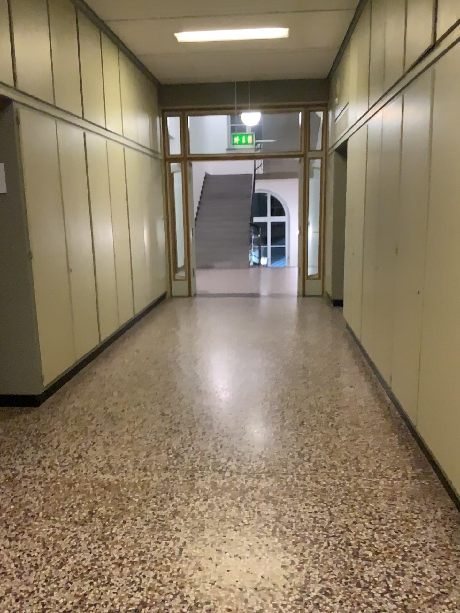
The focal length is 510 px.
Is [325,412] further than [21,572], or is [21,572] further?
[325,412]

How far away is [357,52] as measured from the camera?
486 cm

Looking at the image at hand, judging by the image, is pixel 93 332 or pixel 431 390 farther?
pixel 93 332

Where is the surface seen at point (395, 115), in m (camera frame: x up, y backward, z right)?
(1.22, -3.37, 1.10)

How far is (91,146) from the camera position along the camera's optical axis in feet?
16.1

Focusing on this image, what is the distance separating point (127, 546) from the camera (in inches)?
88.4

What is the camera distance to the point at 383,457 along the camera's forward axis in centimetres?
297

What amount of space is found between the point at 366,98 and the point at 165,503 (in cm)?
363

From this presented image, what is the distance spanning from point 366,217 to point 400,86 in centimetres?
143

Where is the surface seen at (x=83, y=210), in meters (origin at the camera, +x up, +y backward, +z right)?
(0.82, -4.72, -1.34)

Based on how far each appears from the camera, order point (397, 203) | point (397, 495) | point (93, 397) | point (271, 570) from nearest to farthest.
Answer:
point (271, 570) → point (397, 495) → point (397, 203) → point (93, 397)

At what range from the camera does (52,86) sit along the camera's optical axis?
4.08 meters

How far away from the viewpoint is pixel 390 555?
7.06 feet

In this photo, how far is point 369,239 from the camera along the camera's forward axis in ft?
14.3

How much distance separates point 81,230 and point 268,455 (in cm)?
274

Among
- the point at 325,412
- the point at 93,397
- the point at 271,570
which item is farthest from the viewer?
the point at 93,397

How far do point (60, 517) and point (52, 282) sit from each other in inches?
82.5

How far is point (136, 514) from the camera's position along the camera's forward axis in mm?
2469

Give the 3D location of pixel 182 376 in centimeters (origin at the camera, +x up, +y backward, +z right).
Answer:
(-67, -447, -41)

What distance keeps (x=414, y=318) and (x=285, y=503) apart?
1.28m

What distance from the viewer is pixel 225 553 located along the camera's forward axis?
7.18ft

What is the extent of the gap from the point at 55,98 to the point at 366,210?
2.77 meters

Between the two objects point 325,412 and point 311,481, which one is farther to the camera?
point 325,412
